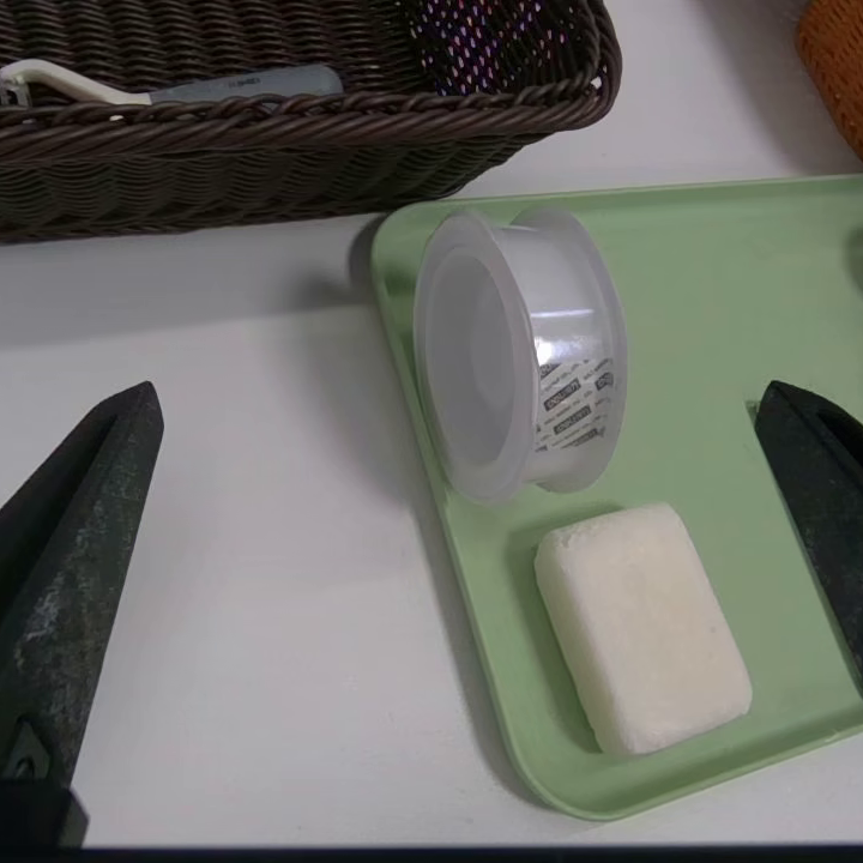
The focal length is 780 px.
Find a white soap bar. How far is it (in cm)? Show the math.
Location: (650, 649)
Endpoints: (597, 517), (684, 738)
Apparent size = √((684 − 597)² + (738 − 517)²) = 238 px
True size ≈ 8.3 cm
Distance from the camera = focal length × true size ÷ apparent size = 780 × 8.3 ÷ 238 = 27.2 cm
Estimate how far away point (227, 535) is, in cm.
29.6
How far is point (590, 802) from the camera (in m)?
0.283
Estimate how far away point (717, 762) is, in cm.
29.7
